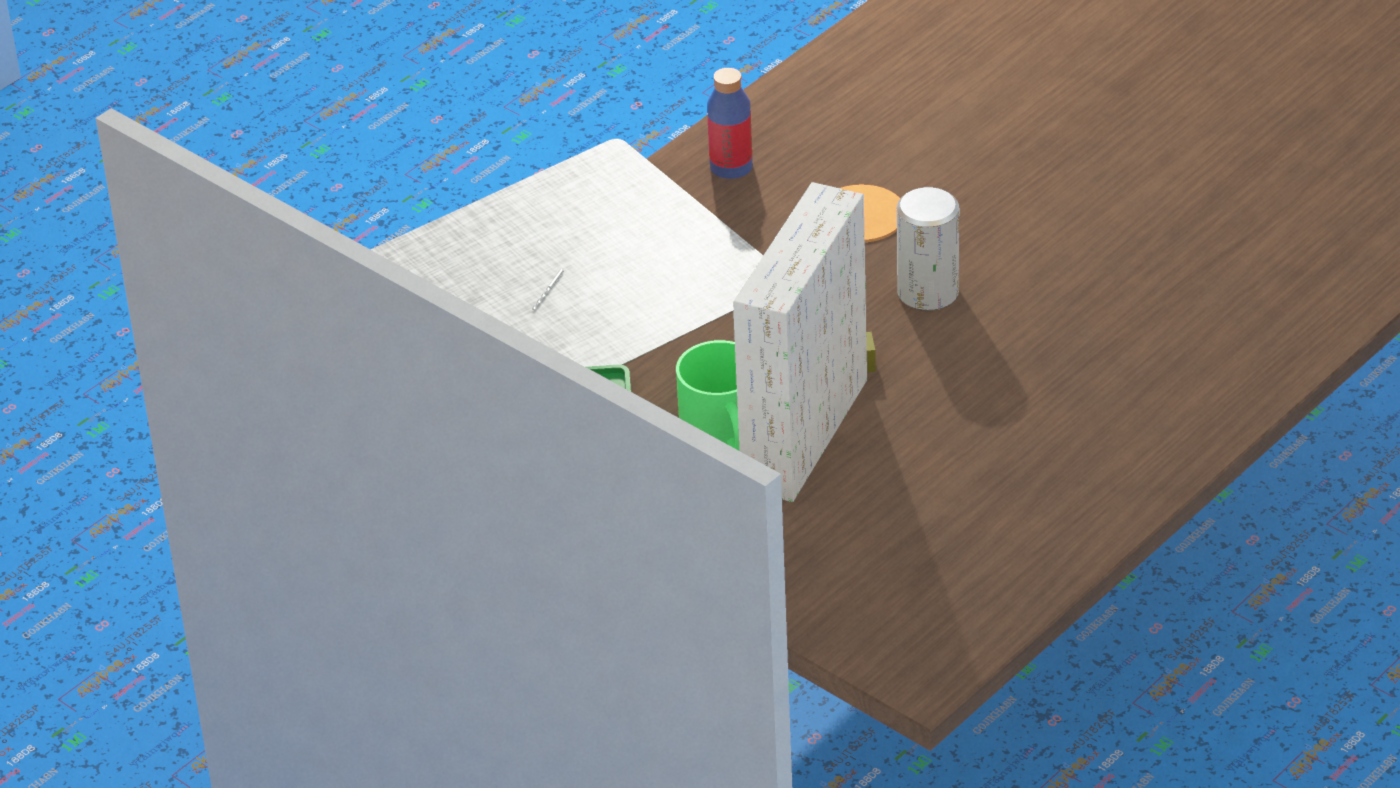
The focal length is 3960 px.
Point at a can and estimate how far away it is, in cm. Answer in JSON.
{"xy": [928, 249], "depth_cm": 418.3}
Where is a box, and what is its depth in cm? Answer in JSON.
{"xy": [802, 335], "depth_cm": 392.1}
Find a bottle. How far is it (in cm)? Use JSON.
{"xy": [729, 126], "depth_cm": 438.6}
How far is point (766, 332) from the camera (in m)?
3.885
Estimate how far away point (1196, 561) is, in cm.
484.3
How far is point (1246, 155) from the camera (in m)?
4.428
